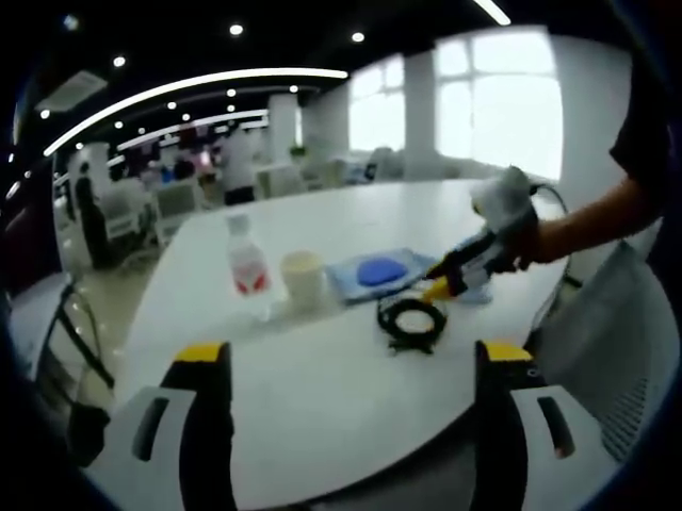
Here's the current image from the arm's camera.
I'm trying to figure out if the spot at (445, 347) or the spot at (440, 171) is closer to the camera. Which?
I'd say the spot at (445, 347).

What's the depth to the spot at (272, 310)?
I'd say 36.2 cm.

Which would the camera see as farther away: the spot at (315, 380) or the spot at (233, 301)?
The spot at (233, 301), I'd say.

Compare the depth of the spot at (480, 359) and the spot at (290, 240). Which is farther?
I'd go with the spot at (290, 240).

